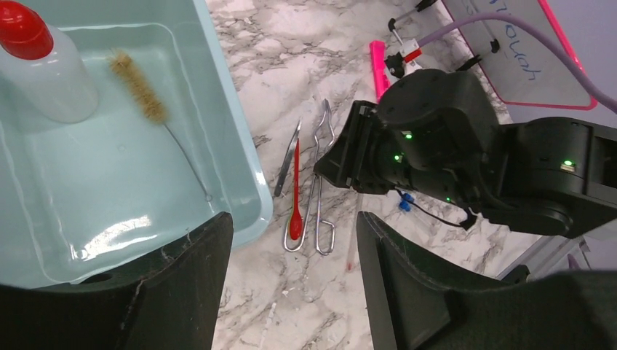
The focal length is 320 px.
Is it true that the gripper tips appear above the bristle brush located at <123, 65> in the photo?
No.
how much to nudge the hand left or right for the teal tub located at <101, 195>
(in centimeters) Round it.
About 23 centimeters to the left.
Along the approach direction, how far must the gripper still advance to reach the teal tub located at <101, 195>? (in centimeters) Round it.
It's 13 centimeters.
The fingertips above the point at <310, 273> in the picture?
Yes.
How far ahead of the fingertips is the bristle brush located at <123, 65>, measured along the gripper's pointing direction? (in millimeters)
It's 263 millimeters.
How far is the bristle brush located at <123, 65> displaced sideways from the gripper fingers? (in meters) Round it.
It comes to 0.22 meters to the left.
